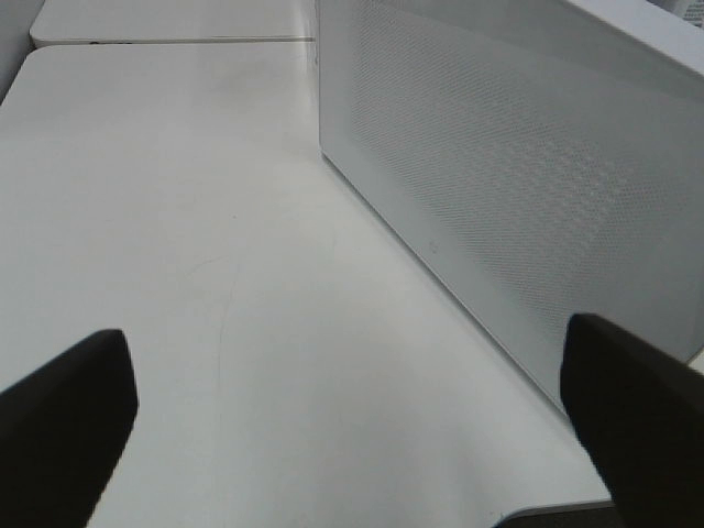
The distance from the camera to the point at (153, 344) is 41.2 cm.
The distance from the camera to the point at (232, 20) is 74.3 cm.
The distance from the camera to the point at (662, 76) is 22.9 cm.
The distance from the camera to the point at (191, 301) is 43.9 cm.
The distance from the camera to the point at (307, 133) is 58.8 cm.
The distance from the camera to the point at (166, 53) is 68.4 cm.
